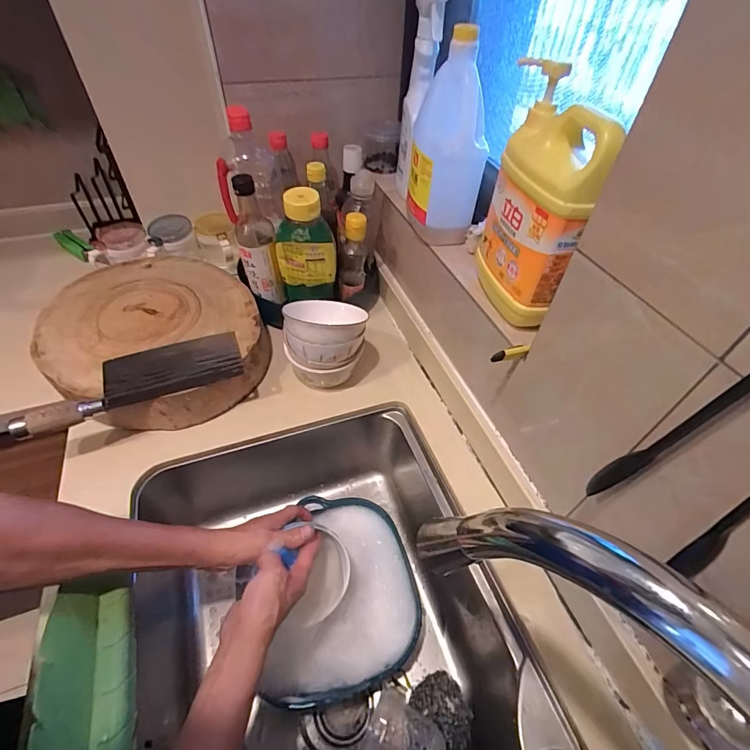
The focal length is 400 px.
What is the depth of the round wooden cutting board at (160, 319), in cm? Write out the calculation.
Edges: (30, 343), (271, 343)
Real span ≈ 40.5 cm
Span in the image = 271 − 30 = 241 px
Depth = focal length × real span / span in the image = 400 × 40.5 / 241 = 67.2 cm
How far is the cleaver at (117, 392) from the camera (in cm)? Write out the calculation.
Edges: (0, 422), (238, 347)
Real span ≈ 35.3 cm
Span in the image = √((238 − 0)² + (422 − 347)²) = 250 px
Depth = focal length × real span / span in the image = 400 × 35.3 / 250 = 56.5 cm
